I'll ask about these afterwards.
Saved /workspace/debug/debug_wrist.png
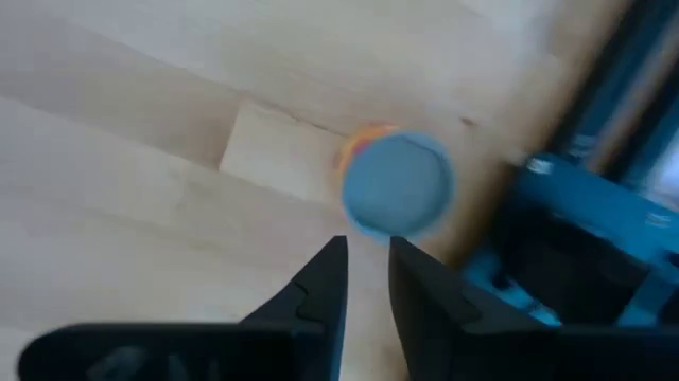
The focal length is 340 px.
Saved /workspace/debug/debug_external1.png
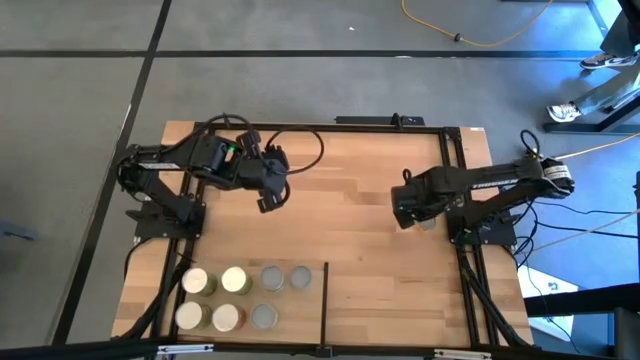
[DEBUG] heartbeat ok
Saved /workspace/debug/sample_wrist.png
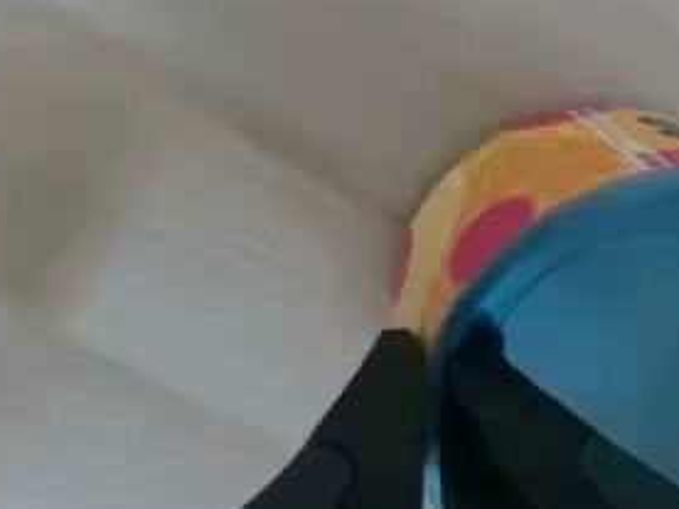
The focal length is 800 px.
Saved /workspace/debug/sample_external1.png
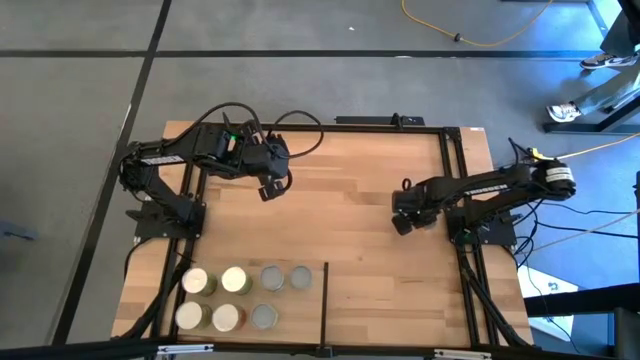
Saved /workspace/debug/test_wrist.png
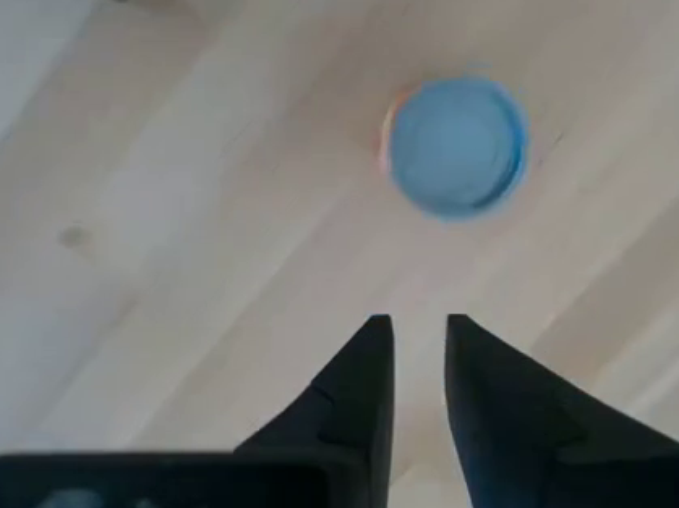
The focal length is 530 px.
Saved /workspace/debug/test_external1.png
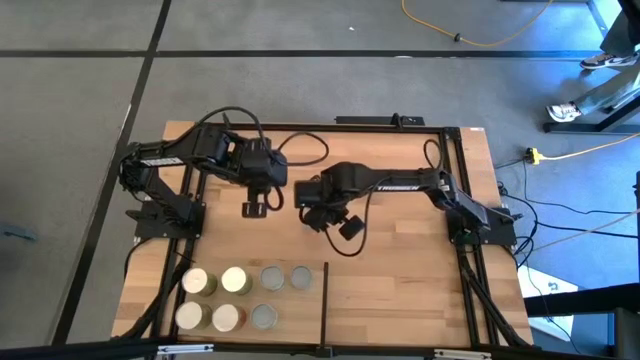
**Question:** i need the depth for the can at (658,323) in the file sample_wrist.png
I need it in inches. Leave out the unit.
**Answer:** 4.8

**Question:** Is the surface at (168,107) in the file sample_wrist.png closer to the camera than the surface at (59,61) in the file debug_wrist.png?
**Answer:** yes

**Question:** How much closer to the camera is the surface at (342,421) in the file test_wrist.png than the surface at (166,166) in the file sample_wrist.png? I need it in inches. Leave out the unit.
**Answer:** 2.4

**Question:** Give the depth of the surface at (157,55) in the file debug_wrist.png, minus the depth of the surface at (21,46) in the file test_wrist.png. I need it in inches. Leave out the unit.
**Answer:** -2.3

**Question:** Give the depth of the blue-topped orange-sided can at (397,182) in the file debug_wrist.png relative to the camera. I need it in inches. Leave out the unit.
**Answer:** 7.5

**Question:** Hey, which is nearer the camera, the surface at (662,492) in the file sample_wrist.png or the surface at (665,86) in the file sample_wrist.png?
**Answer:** surface at (662,492) in the file sample_wrist.png

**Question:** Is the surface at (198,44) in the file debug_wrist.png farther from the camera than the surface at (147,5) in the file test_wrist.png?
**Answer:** no

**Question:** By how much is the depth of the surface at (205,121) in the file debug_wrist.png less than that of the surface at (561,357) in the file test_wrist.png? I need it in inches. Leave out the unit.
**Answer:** 4.0

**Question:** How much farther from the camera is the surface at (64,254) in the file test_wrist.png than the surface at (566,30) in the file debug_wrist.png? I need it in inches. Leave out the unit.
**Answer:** 2.5

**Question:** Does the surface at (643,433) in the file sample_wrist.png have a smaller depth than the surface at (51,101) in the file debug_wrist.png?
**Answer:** yes

